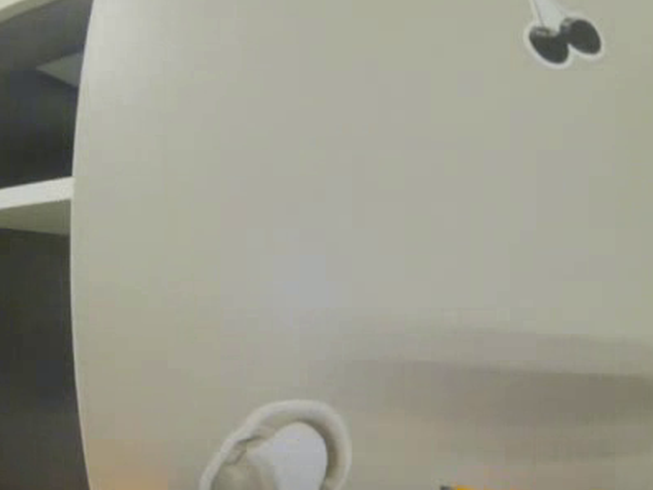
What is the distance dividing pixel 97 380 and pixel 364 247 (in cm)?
9.7

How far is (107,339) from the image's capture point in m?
0.153

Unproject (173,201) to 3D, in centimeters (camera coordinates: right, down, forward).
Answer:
(-4.7, -1.6, 15.9)

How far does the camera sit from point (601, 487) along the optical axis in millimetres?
151

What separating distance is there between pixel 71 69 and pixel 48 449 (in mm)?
416

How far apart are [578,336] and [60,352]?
473mm

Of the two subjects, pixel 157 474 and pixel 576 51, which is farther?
pixel 576 51

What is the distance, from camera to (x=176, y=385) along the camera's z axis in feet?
0.500

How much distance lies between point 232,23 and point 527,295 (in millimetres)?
143

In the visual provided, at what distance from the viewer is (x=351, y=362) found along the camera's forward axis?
15.6 centimetres

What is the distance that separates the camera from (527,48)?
170 mm

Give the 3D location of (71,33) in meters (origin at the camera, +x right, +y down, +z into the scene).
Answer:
(-0.193, -0.189, 0.345)

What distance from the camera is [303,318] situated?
0.514 ft

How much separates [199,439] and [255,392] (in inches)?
1.00

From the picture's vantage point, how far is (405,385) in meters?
0.155

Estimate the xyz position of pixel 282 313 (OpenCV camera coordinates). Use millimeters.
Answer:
(-13, 23, 157)

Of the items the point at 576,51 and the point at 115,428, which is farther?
the point at 576,51

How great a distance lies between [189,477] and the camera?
0.487 feet

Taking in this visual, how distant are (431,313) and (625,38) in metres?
0.149

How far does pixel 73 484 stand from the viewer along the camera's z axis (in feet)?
1.468
